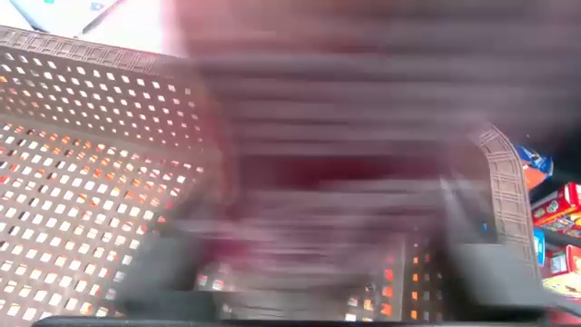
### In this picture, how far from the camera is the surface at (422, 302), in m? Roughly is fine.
It's 0.18 meters away.

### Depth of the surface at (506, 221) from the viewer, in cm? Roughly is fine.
Its depth is about 14 centimeters.

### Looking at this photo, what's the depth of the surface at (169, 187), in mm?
Depth: 236 millimeters.

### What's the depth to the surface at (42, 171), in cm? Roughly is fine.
24 centimeters or so.

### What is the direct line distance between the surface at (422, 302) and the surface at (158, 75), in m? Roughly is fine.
Looks like 0.22 meters.

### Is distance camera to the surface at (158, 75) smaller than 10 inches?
Yes.

